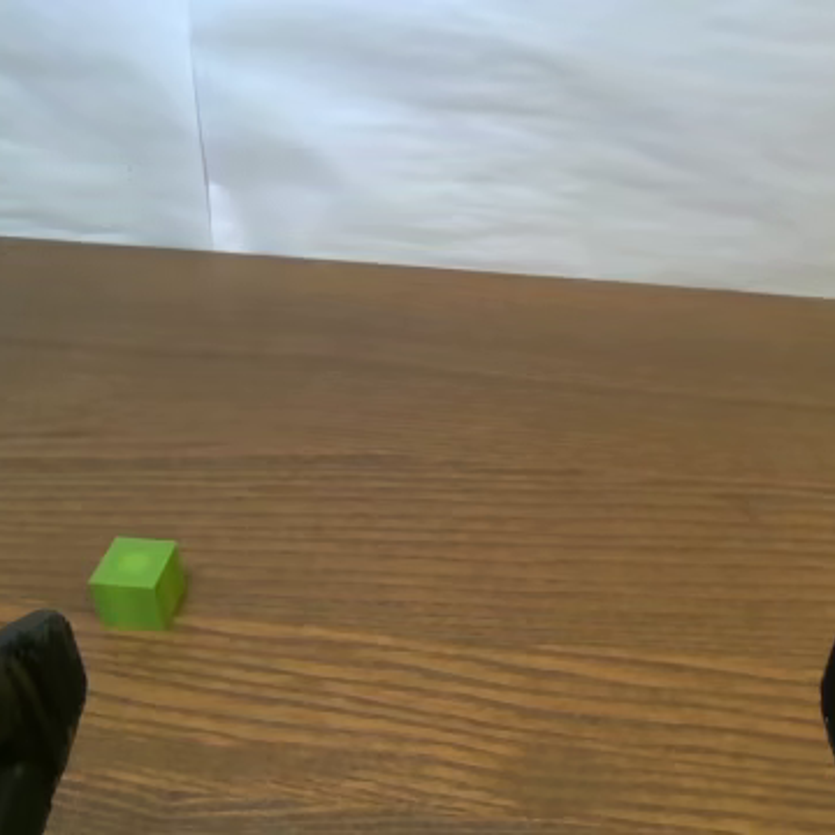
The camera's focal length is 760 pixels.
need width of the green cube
3.6 cm
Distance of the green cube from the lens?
30.6 cm
